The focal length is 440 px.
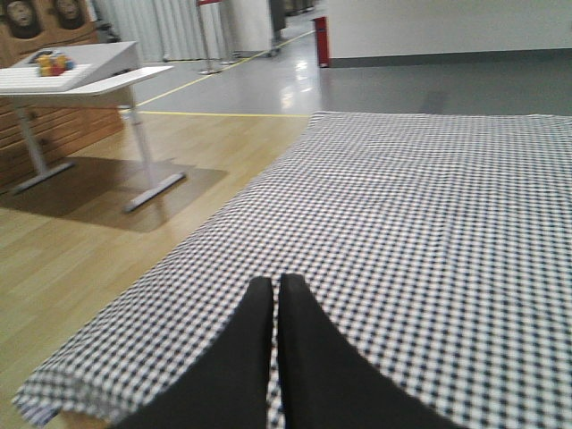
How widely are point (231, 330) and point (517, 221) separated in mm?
979

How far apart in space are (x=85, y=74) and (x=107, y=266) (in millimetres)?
1052

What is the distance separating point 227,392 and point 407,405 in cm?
2.6

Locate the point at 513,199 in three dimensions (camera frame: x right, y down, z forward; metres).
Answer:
(0.528, 0.009, 0.994)

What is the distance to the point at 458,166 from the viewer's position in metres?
1.166

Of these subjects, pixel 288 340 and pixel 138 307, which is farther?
pixel 138 307

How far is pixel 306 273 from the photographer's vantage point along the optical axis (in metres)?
0.855

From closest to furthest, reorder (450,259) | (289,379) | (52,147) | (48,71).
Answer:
(289,379), (450,259), (48,71), (52,147)

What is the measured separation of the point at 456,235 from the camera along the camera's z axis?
902 mm

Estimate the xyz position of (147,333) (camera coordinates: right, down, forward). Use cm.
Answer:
(-23.2, 24.9, 80.4)

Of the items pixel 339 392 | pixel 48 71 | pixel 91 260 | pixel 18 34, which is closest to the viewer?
pixel 339 392

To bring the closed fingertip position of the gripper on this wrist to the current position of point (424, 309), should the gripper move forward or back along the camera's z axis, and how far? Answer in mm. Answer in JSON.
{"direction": "forward", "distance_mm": 600}

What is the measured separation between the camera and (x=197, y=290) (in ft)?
2.893

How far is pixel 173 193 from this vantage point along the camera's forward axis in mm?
2709

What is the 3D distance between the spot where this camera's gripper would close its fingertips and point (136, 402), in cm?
68.1

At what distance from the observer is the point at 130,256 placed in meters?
2.091

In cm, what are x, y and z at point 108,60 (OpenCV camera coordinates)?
(-91.8, -74.5, 245.2)

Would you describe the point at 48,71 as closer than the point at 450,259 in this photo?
No

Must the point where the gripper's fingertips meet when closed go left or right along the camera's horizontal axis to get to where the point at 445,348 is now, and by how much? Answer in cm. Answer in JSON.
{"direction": "right", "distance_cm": 25.2}

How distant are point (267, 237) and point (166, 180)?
1.953 metres

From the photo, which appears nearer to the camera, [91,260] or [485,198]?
[485,198]

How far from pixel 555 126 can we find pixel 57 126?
11.138ft

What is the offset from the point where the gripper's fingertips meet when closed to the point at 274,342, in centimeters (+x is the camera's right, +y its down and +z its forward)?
(-0.1, 2.1, 3.3)

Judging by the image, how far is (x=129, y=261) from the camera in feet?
6.725

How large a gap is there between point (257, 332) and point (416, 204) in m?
0.998

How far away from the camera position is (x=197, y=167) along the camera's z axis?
305.1 centimetres

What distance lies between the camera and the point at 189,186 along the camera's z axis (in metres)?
2.772
